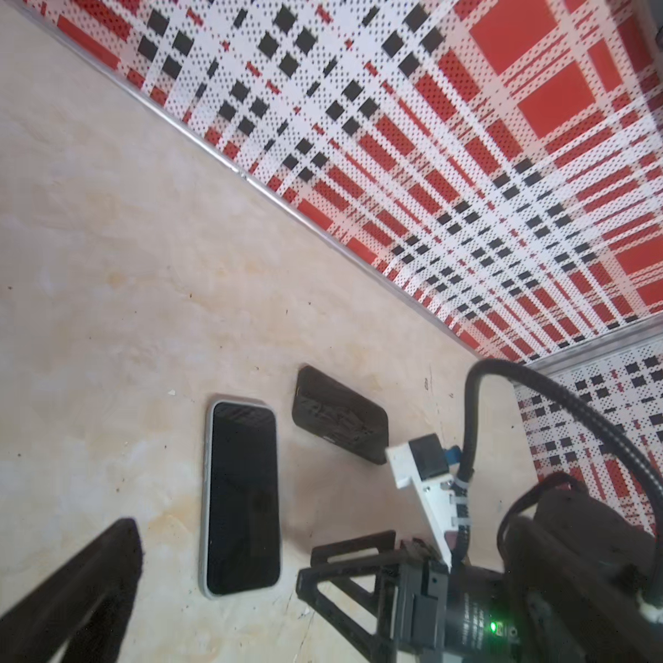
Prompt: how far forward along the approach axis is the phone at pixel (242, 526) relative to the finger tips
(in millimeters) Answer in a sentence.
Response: Only counting the approach direction, the phone at pixel (242, 526) is forward of the fingertip plane by 157mm.

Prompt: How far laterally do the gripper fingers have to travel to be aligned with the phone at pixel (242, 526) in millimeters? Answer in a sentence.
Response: The lateral shift required before the jaws line up with the phone at pixel (242, 526) is 66mm to the left.

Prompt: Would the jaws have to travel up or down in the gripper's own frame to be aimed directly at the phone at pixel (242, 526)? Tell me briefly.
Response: Shift down.

